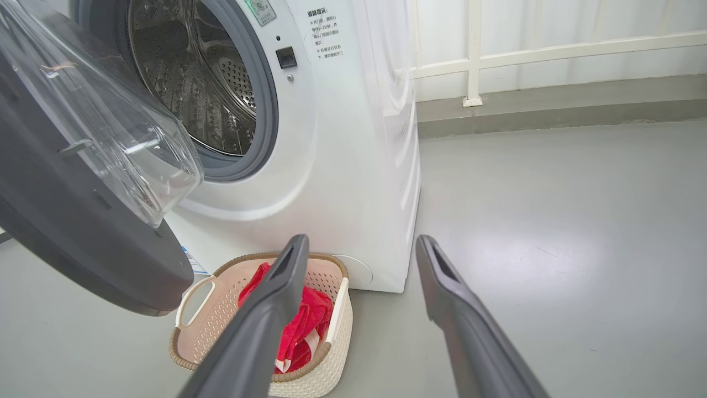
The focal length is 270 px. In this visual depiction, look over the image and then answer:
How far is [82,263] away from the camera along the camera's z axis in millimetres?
172

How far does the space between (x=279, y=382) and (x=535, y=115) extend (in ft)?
4.037

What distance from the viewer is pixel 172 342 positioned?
44.7cm

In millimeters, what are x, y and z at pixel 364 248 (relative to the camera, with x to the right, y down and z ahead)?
(22, 53, 523)

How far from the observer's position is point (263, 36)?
1.093 feet

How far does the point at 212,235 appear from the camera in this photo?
0.619 metres

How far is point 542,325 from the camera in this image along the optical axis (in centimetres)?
49.5

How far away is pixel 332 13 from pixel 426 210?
0.627 meters

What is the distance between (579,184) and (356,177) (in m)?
0.748

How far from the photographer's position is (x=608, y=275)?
54.0 centimetres

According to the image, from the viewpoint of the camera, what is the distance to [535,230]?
67.6cm

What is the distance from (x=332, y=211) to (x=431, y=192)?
20.27 inches

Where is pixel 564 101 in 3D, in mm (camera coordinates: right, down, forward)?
(836, -470, 1040)

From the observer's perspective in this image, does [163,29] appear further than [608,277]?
Yes

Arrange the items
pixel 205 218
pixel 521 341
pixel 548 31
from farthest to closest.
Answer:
pixel 548 31 > pixel 205 218 > pixel 521 341

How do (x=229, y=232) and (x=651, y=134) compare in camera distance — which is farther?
(x=651, y=134)

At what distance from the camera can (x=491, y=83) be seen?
1.211 metres
